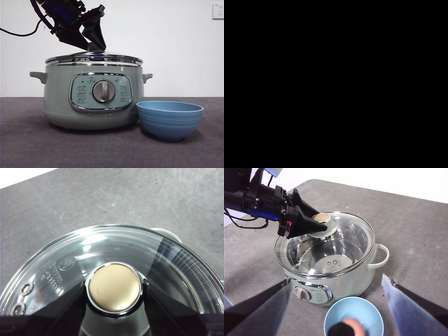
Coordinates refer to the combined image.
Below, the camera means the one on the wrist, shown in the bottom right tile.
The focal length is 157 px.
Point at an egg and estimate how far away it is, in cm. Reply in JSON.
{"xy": [354, 324], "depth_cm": 33.3}
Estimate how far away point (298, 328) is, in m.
0.384
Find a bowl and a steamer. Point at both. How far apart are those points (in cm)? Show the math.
Bowl: at (336, 314), depth ≈ 36.1 cm
Steamer: at (357, 280), depth ≈ 34.3 cm
Difference in the image plane ≈ 9.5 cm
Depth difference = 36.1 - 34.3 = 1.8 cm
Total distance = sqrt(difference in the image plane^2 + depth difference^2) = sqrt(9.5^2 + 1.8^2) = 9.7 cm
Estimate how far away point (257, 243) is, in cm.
63.6
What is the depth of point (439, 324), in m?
0.072
